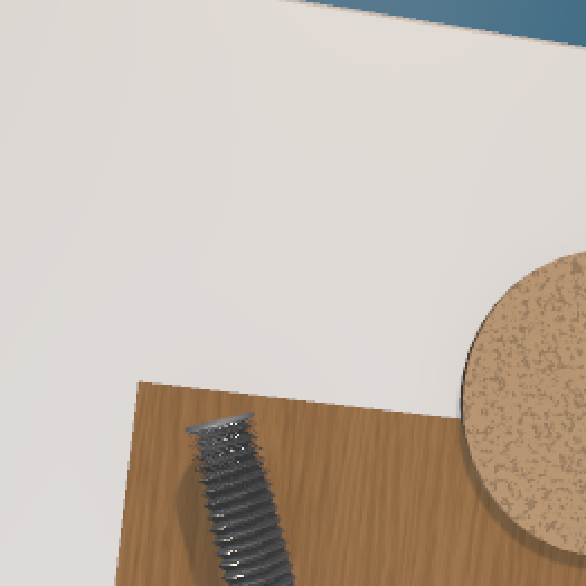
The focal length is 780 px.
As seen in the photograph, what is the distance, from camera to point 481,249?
24.2 centimetres

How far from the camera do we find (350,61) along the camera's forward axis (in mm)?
249

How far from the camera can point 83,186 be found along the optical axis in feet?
0.791

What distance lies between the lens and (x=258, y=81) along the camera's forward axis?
24.7 cm

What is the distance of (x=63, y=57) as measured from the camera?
0.808ft
